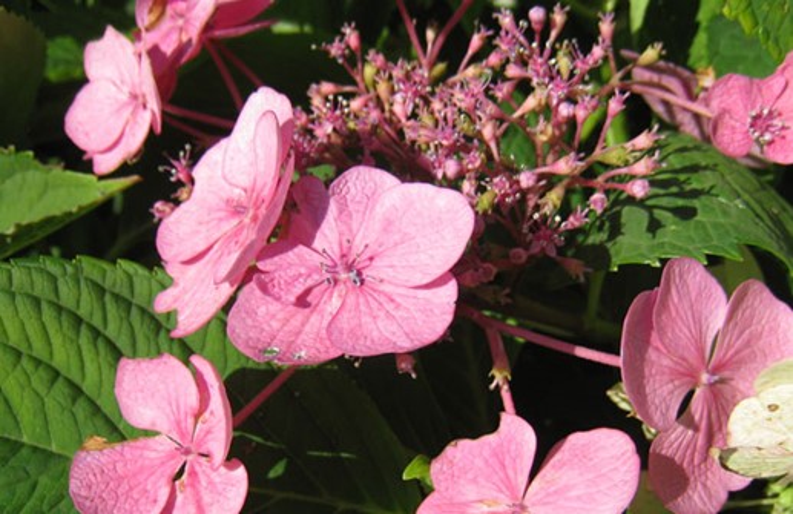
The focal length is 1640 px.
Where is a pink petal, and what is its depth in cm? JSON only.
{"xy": [652, 367], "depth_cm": 24.6}
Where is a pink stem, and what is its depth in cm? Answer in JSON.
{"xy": [542, 338], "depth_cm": 25.8}
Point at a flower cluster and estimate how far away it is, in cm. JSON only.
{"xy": [486, 126], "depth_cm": 26.5}
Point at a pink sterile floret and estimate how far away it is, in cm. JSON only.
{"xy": [226, 210], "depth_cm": 26.6}
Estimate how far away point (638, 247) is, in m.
0.27
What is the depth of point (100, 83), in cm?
30.8
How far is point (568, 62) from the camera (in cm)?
27.5
